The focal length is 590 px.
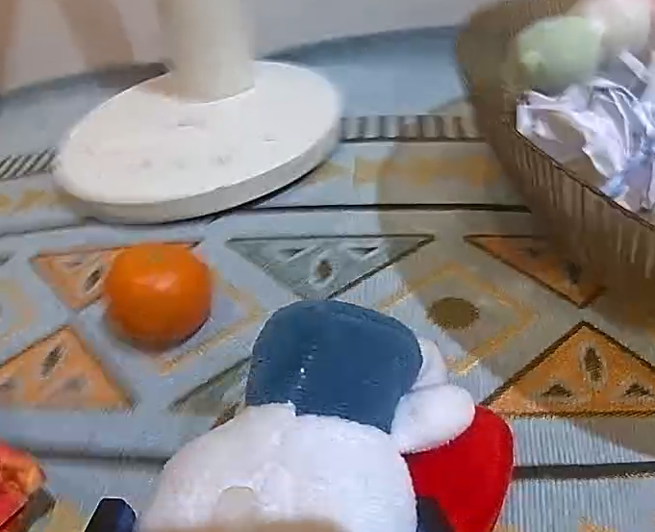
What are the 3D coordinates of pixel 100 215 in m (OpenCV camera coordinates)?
(-0.111, -0.027, 0.278)

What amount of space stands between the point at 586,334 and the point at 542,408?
0.040 meters

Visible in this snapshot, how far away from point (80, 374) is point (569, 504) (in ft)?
0.589

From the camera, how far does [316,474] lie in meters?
0.097

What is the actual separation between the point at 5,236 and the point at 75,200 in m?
0.043

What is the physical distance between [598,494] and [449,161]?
18.3cm

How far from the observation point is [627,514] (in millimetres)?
157

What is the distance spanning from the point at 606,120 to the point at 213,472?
184 mm

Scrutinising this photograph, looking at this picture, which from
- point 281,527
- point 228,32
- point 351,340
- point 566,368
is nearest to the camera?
point 281,527

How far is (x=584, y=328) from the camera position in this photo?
0.211m

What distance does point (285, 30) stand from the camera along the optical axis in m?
0.362

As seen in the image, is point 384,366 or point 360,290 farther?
point 360,290

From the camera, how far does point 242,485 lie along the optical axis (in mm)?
97

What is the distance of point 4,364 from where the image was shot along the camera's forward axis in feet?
0.707

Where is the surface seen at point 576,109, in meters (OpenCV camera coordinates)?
(0.093, -0.060, 0.201)

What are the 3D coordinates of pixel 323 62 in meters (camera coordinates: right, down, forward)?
(0.000, -0.135, 0.378)

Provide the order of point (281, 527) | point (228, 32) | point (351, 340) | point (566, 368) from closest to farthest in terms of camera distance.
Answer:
point (281, 527) < point (351, 340) < point (566, 368) < point (228, 32)

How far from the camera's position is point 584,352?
203 millimetres

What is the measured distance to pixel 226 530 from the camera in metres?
0.094

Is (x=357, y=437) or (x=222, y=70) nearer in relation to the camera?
(x=357, y=437)

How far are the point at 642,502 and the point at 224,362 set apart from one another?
0.153 meters

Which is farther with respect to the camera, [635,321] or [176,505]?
[635,321]

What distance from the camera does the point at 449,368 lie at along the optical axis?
20.2 centimetres
